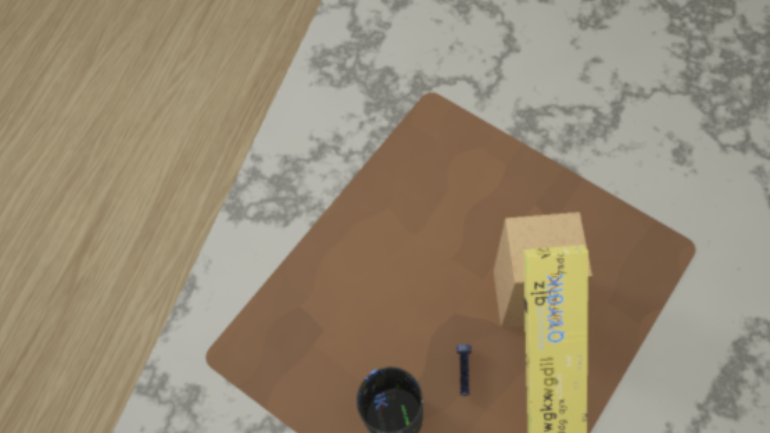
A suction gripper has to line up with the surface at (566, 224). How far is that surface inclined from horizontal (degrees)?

0

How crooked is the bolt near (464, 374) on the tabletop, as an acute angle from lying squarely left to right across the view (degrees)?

88

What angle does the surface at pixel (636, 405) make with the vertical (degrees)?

90

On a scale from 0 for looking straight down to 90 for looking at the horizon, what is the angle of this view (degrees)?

26

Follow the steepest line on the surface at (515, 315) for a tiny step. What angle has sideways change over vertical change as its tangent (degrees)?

0

